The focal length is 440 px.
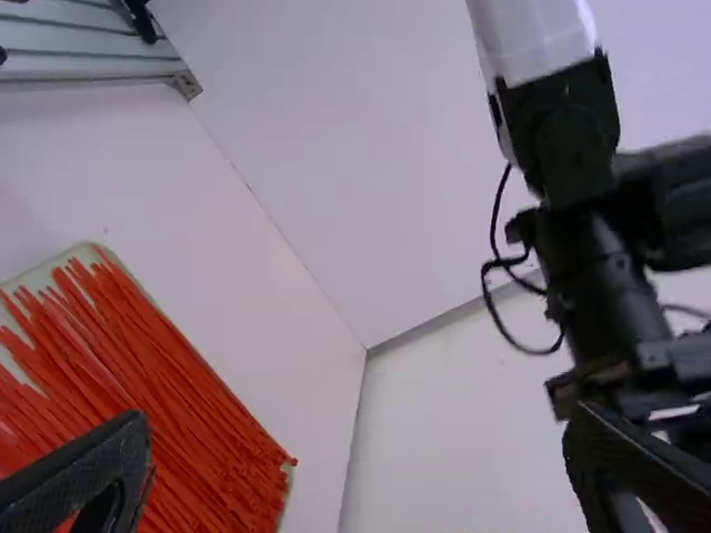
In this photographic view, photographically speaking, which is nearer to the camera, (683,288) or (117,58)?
(117,58)

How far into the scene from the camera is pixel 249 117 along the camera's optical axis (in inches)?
30.75

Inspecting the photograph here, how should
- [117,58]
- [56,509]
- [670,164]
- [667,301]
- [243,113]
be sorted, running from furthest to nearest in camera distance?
[243,113]
[667,301]
[117,58]
[670,164]
[56,509]

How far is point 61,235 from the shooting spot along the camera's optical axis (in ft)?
1.410

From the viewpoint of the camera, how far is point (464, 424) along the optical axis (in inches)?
26.48

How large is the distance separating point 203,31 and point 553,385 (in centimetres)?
76.4

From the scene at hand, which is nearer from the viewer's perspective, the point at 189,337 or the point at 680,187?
the point at 680,187

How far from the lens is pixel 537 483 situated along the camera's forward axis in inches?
20.87

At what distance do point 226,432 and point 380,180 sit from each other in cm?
51.2

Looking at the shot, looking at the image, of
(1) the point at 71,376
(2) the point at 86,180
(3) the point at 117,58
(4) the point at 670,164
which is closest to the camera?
(4) the point at 670,164

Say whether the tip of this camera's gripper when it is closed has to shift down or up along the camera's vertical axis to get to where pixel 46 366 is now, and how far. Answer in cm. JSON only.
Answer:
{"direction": "down", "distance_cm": 4.4}

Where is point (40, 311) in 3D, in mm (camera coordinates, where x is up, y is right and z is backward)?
(-34, -274, -373)

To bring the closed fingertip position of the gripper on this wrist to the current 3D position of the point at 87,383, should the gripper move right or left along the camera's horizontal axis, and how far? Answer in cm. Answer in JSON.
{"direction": "left", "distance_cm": 23.7}

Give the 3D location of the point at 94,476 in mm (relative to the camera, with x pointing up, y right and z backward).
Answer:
(-36, -46, -76)

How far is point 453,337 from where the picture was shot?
88.3 cm

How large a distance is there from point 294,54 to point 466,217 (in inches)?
16.43

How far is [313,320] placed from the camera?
820mm

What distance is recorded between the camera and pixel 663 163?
0.802ft

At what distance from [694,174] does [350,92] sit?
1.971 feet

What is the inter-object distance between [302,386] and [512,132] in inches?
21.25

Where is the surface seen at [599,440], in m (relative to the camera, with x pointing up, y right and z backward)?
(-0.032, 0.046, -0.082)

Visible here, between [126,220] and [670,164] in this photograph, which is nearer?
[670,164]

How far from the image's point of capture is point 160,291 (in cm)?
51.1

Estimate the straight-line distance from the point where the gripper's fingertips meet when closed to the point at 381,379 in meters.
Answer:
0.822

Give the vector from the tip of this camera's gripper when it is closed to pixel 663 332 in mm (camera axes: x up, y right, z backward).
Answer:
(2, 165, -138)

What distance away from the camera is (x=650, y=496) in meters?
0.069

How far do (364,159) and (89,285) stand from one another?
51.0 centimetres
